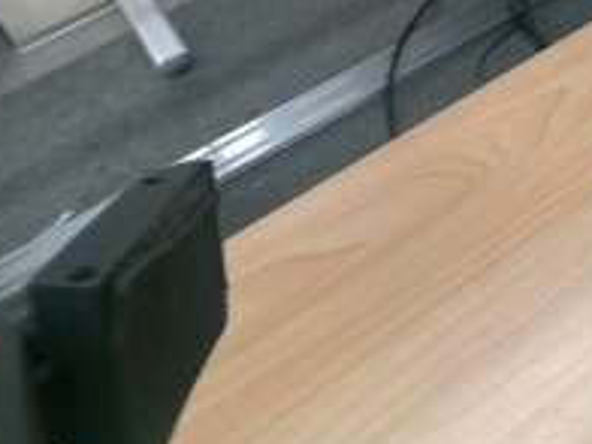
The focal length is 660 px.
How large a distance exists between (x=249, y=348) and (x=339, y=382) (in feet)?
0.157

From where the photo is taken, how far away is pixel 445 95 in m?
1.220

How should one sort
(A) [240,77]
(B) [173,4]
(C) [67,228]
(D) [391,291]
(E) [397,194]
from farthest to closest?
1. (B) [173,4]
2. (A) [240,77]
3. (C) [67,228]
4. (E) [397,194]
5. (D) [391,291]

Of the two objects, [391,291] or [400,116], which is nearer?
[391,291]

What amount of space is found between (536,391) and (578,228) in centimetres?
9.0

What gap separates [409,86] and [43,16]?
838 mm

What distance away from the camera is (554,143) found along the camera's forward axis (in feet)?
1.144

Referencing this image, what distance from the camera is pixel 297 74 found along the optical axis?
1317 millimetres

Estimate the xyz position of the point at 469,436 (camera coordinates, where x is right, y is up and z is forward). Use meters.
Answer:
(0.076, -0.093, 0.277)

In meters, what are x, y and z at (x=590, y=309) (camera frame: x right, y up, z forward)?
(0.139, -0.042, 0.294)

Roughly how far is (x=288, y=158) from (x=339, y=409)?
36.79 inches

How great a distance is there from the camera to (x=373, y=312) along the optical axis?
31.8 cm

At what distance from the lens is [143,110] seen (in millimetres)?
1335

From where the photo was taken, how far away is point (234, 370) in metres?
0.319

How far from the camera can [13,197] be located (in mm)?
1273

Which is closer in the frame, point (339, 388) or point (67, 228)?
point (339, 388)

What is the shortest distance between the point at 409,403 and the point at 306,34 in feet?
3.876

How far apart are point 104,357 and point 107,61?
1.437 m

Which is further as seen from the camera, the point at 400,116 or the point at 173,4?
the point at 173,4

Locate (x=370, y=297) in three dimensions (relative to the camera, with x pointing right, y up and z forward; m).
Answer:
(0.037, -0.037, 0.323)

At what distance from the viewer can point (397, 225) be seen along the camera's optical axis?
0.342 meters

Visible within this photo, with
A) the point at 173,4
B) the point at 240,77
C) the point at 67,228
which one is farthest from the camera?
the point at 173,4

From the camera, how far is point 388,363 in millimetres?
303
